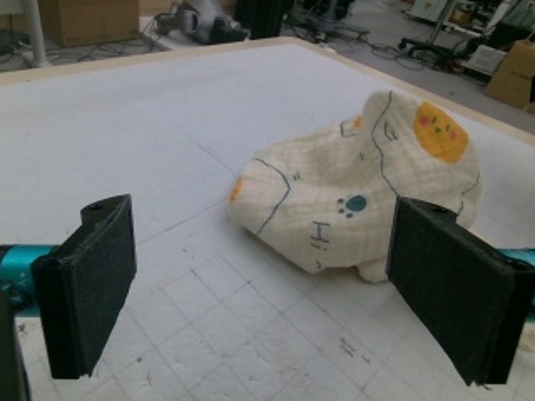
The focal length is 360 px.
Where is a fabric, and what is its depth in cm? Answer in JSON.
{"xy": [320, 184], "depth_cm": 20.6}
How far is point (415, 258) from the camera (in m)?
0.089
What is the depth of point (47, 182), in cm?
23.0
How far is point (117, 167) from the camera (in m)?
0.252
